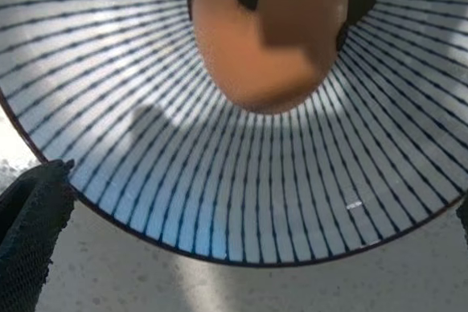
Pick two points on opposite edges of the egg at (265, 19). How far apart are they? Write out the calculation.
Actual span: about 4.1 cm
Edges: (192, 19), (346, 19)
Span in the image = 346 - 192 = 154 px
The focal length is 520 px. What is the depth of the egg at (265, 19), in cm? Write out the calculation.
Distance from the camera = focal length * actual span / span in the image = 520 * 4.1 / 154 = 13.8 cm
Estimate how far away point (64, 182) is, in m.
0.120
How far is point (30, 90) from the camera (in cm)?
16.1
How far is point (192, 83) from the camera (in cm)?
17.9
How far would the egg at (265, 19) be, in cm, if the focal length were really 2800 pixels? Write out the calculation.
Distance from the camera = focal length * actual span / span in the image = 2800 * 4.1 / 154 = 74.5 cm
